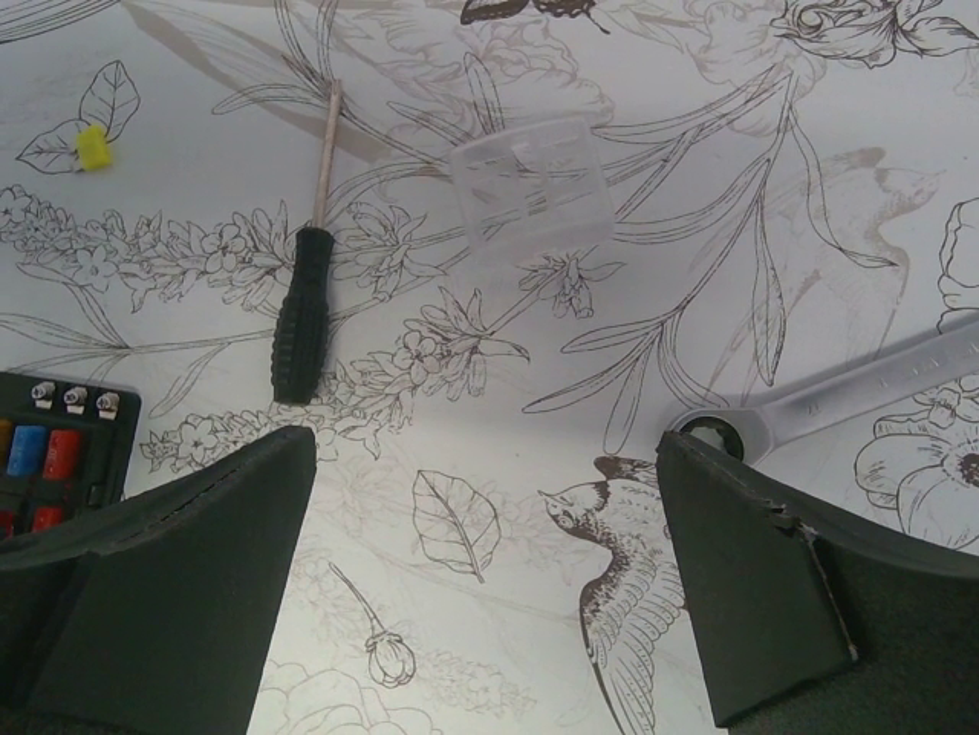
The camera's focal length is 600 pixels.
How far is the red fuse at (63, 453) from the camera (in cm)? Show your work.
Physical span ≈ 2.0 cm
Edges: (58, 479), (68, 430)
Span in the image = √((68 − 58)² + (479 − 430)²) = 50 px
Depth = focal length × physical span ÷ span in the image = 600 × 2.0 ÷ 50 = 24.0 cm
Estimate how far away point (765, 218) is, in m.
0.248
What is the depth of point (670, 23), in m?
0.262
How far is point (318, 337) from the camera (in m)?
0.246
